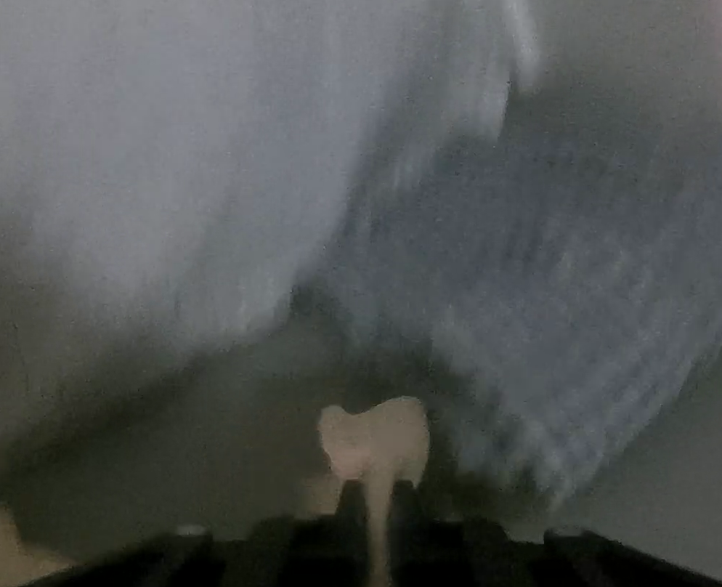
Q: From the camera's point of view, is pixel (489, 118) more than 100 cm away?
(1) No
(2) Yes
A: 1
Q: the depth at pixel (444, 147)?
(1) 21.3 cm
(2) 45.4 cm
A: 2
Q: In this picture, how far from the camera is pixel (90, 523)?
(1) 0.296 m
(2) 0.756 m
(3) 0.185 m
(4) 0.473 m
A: 1
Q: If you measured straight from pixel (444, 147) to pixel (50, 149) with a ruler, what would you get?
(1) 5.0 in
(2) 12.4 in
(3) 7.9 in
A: 2
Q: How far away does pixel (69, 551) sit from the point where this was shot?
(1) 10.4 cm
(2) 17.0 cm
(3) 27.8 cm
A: 3
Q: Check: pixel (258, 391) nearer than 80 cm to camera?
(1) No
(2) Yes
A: 2
